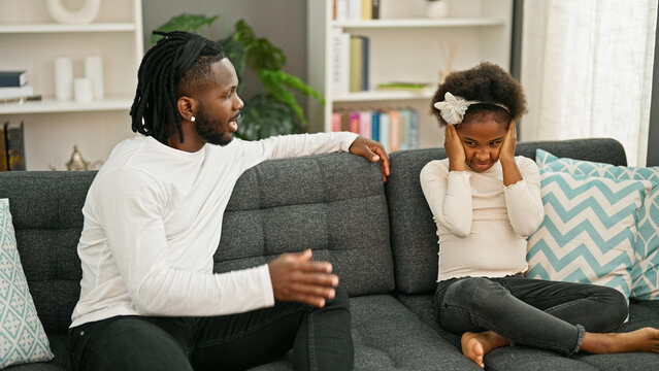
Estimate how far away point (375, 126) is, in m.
3.816
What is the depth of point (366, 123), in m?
3.790
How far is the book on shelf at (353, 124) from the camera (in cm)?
376.4
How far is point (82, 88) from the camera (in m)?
3.373
